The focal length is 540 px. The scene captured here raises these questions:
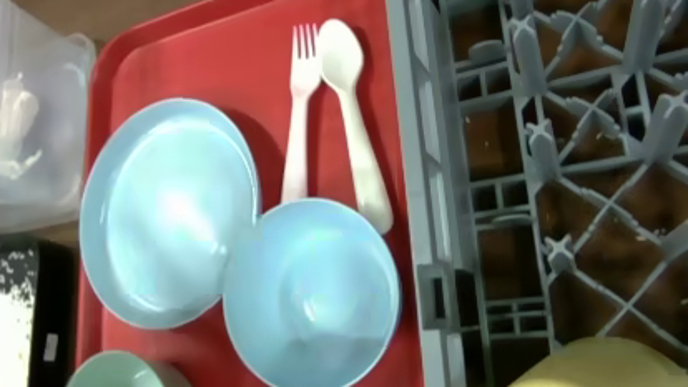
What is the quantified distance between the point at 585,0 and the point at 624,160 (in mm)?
104

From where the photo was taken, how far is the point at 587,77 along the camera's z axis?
1.049ft

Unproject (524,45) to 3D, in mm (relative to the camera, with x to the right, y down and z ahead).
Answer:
(87, -72, 271)

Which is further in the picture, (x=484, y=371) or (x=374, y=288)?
(x=374, y=288)

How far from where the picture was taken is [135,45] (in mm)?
496

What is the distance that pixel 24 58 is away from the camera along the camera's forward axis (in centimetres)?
44.1

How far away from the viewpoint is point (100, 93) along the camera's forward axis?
0.494m

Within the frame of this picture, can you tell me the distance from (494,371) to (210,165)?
0.858 ft

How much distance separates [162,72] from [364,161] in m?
0.227

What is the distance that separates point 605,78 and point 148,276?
1.175ft

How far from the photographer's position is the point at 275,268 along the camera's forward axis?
1.237 feet

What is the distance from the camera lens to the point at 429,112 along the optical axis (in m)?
0.277

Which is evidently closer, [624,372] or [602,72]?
[624,372]

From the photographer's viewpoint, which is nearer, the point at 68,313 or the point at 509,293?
the point at 509,293

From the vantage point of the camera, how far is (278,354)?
352mm

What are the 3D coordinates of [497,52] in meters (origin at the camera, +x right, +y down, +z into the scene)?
(0.093, -0.086, 0.340)

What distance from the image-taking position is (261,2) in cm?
44.6

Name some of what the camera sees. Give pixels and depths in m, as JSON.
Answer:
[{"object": "rack", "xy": [582, 88], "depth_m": 0.326}]
